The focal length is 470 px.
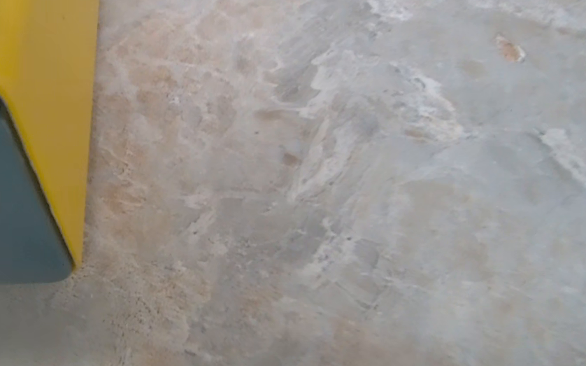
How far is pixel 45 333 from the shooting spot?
0.371ft

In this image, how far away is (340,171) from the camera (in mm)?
157

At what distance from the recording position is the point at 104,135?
0.149 m

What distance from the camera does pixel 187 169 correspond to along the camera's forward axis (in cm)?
14.7

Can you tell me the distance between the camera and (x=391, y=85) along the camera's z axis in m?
0.177

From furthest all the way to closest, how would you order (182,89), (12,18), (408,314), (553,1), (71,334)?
1. (553,1)
2. (182,89)
3. (408,314)
4. (71,334)
5. (12,18)

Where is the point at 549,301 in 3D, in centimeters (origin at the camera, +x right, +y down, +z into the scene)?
(6.2, 2.9, 14.6)

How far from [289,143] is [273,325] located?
0.056m

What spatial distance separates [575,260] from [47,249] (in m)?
0.139

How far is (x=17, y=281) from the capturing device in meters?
0.115

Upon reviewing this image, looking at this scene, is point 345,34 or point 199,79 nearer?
point 199,79

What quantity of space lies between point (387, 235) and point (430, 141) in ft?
0.117

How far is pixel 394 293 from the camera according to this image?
0.456ft

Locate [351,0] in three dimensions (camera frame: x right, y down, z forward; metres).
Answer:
(0.019, -0.064, 0.197)

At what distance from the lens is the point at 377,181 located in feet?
0.514

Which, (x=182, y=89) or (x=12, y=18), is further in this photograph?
(x=182, y=89)

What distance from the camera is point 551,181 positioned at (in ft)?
0.544

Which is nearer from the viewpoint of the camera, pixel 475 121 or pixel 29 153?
pixel 29 153

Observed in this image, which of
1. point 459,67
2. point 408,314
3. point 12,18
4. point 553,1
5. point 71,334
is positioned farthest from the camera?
point 553,1

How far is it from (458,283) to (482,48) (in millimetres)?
85

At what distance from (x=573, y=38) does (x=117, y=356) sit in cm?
18.2

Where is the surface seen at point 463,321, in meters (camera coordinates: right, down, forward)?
(0.041, 0.034, 0.138)

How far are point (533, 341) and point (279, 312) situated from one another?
2.44 inches
